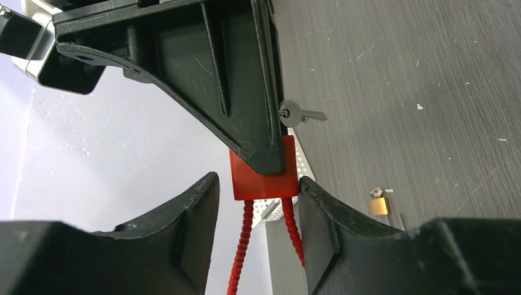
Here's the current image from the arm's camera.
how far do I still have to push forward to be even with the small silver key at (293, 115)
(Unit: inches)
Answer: 0.6 in.
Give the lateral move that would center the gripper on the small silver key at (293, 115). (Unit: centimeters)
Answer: Right by 1.9 cm.
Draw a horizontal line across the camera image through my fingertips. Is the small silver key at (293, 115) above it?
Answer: Yes.
